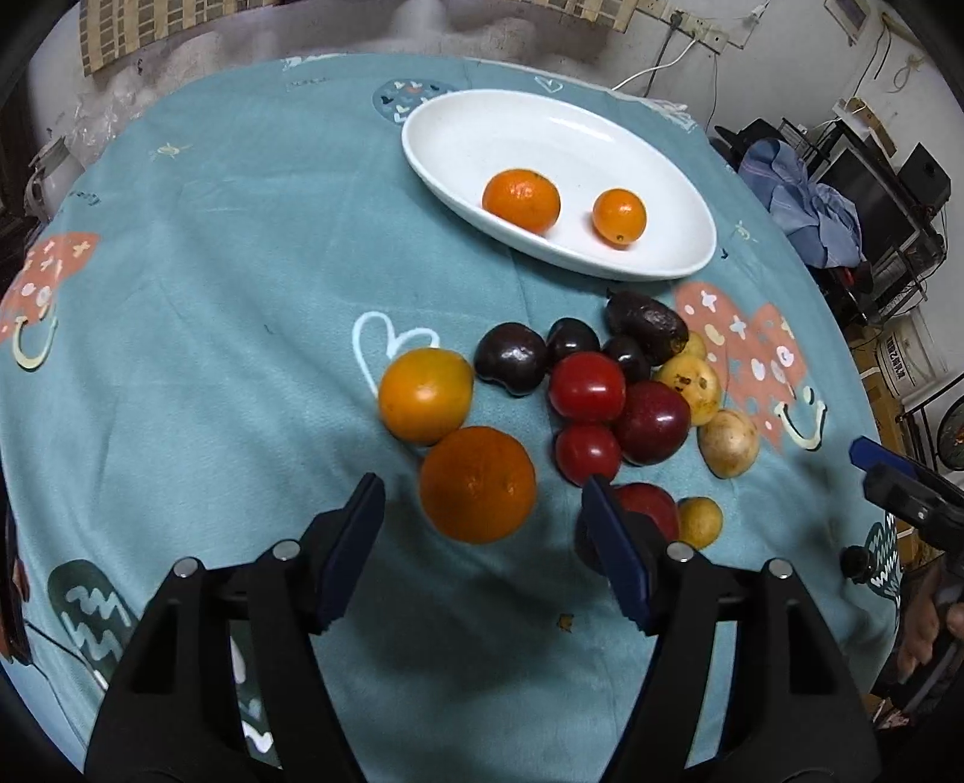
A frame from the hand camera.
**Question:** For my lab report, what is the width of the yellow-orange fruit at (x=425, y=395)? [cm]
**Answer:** approx. 3.7 centimetres

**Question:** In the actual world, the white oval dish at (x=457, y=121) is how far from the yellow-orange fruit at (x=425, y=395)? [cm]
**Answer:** approx. 25.8 centimetres

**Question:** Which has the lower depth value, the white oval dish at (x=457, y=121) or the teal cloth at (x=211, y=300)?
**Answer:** the teal cloth

